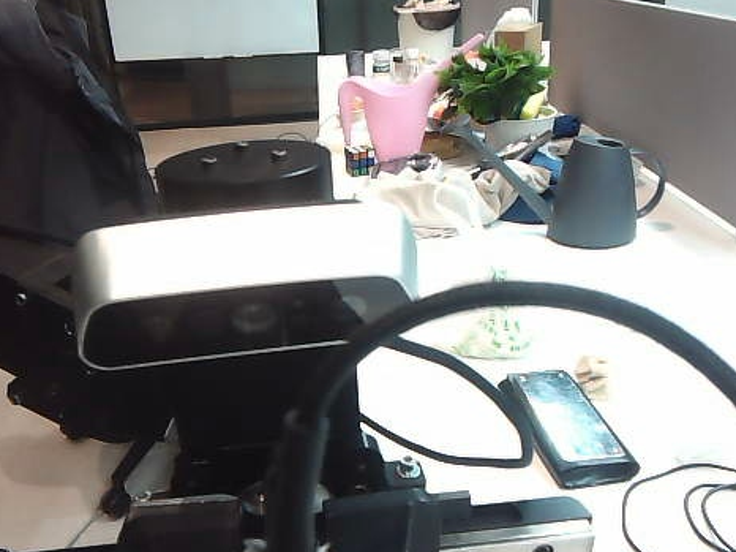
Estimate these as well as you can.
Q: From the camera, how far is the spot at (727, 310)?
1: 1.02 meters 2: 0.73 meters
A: 1
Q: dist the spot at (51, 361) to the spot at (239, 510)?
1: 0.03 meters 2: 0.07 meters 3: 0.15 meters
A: 3
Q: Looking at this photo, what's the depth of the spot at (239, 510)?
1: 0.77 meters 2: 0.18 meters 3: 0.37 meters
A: 2
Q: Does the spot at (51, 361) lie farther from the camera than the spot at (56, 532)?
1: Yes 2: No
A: 2
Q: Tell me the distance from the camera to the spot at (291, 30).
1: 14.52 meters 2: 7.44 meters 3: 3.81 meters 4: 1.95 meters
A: 3
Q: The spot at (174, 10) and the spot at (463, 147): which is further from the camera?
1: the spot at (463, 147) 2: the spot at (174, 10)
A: 2
